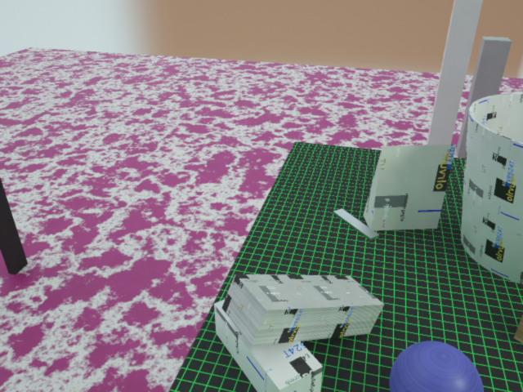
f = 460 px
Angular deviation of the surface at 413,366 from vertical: 52 deg
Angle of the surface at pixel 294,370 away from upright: 90 deg
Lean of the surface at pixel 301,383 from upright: 1 deg
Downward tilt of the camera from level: 30 deg
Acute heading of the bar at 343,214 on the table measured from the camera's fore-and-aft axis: 30 deg
